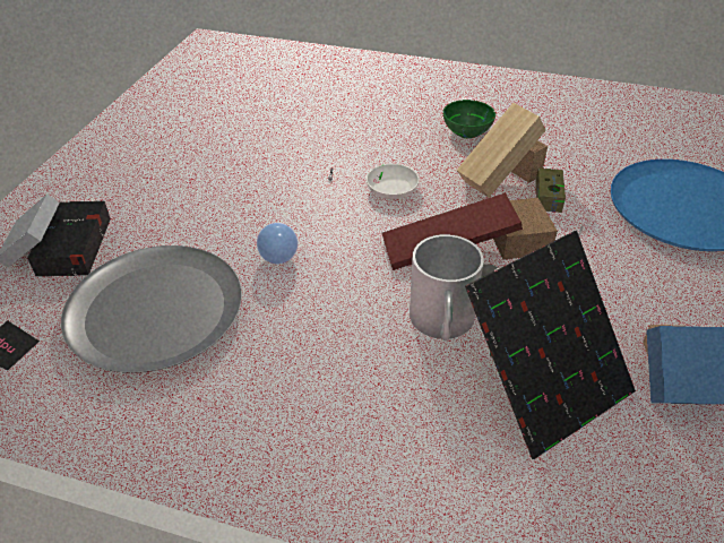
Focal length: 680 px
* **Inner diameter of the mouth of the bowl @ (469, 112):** 87 mm
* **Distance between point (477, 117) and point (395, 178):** 231 mm
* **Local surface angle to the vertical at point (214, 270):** 69 deg
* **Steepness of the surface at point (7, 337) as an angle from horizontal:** 20 deg
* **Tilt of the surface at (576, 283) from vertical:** 42 deg
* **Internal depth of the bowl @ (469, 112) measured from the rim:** 37 mm
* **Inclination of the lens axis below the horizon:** 43 deg
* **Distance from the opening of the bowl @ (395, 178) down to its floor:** 18 mm
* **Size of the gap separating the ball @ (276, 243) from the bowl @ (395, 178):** 164 mm
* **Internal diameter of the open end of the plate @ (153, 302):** 228 mm
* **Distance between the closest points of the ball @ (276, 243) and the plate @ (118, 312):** 43 mm
